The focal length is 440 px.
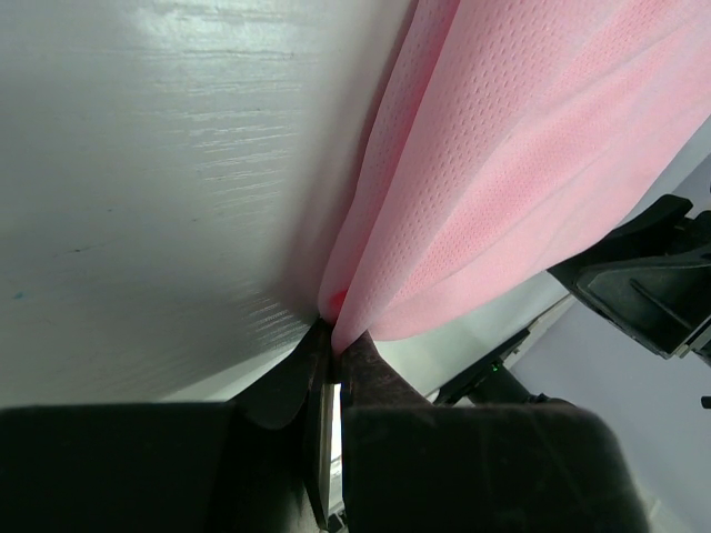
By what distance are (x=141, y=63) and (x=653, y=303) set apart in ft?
0.996

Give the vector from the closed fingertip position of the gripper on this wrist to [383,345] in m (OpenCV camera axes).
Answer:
(0.018, 0.020, 0.067)

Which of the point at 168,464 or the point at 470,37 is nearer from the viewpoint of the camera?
the point at 168,464

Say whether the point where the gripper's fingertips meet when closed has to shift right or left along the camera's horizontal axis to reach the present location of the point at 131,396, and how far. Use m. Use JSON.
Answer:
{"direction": "left", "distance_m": 0.051}

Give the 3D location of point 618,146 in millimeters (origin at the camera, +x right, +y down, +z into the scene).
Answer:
(104, -51, 173)

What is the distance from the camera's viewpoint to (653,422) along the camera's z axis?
0.710 meters

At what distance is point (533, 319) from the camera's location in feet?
1.932

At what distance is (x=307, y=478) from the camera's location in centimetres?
5.9

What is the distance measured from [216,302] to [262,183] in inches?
1.33

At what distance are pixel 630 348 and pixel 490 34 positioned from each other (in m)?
0.769

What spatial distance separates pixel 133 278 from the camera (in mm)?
80

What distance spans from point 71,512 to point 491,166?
4.56 inches

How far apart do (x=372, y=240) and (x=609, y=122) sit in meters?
0.103

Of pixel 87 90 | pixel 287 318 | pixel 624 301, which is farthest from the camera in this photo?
pixel 624 301

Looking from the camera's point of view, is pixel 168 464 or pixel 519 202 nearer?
pixel 168 464

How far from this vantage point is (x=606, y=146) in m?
0.161

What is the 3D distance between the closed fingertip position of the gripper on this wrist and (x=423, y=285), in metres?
0.031

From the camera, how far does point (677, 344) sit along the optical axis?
26.7cm

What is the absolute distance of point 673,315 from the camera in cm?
26.6

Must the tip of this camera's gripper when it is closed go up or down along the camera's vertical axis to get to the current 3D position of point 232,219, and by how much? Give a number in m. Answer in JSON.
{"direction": "up", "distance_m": 0.027}

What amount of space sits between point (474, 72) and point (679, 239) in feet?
1.007

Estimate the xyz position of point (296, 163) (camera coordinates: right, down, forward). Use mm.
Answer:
(-12, -21, 86)

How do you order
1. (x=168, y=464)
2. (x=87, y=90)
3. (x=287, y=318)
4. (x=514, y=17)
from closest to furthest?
(x=168, y=464), (x=87, y=90), (x=514, y=17), (x=287, y=318)

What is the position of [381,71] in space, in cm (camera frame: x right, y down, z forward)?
(0.4, -3.8, 8.1)

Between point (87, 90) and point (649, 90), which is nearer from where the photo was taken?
point (87, 90)

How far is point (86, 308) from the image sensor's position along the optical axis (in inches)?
3.06

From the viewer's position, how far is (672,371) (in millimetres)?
666
